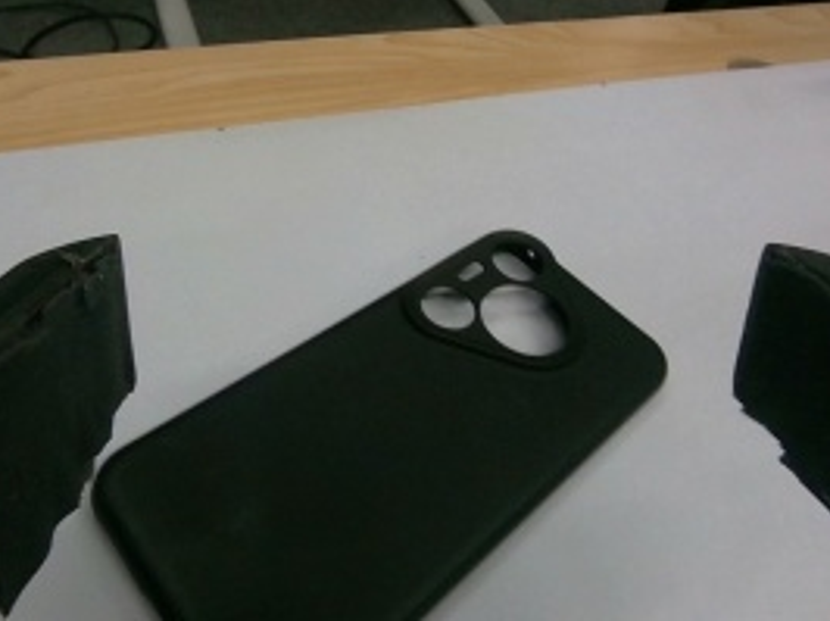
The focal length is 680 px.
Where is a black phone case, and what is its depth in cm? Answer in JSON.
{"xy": [322, 494], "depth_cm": 16.9}
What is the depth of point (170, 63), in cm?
34.0
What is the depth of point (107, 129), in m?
0.29
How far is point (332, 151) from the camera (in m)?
0.28
